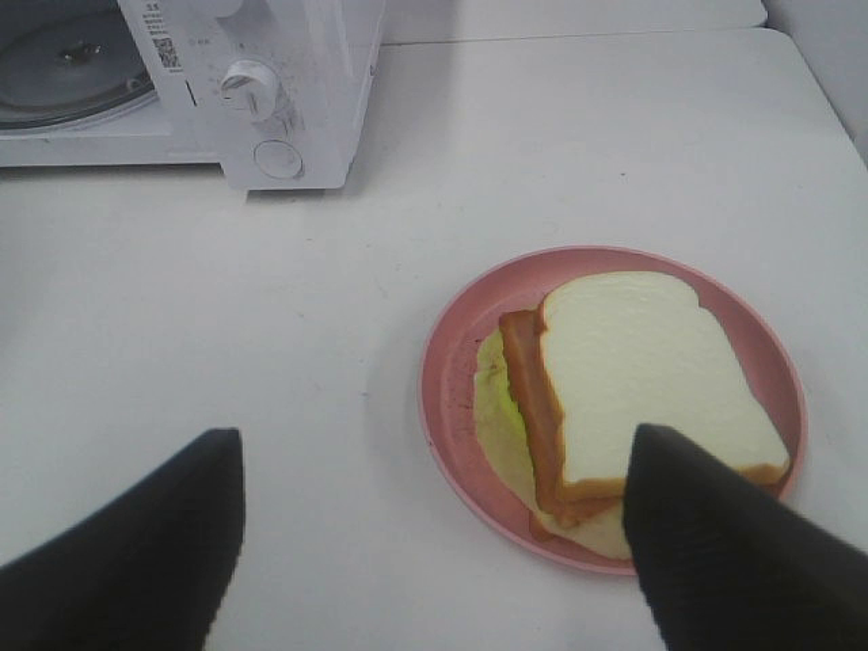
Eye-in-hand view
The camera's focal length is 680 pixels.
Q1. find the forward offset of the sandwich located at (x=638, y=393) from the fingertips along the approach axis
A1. 7.9 in

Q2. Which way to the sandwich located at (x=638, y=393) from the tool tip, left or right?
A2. Right

